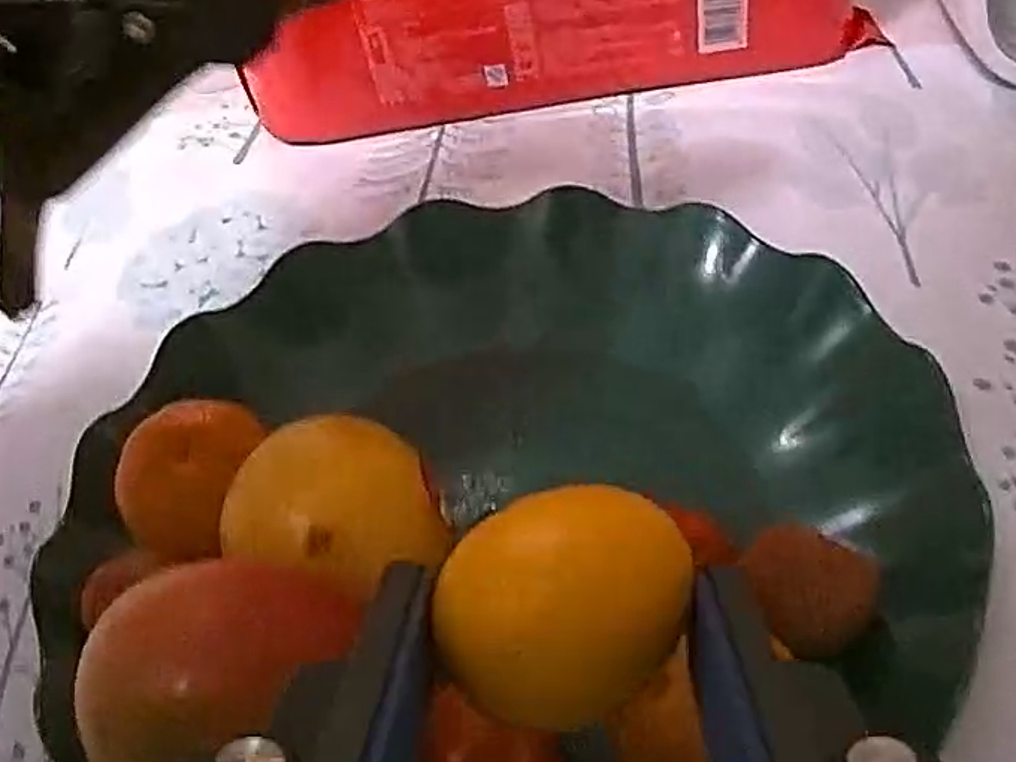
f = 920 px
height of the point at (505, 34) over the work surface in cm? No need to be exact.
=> 4 centimeters
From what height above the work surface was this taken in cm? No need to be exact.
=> 19 centimeters
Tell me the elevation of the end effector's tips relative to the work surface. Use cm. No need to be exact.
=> 8 centimeters
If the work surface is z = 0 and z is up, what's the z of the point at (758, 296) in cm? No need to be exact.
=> 2 centimeters
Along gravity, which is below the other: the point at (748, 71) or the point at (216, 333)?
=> The point at (748, 71)
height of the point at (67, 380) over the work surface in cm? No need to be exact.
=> 0 centimeters
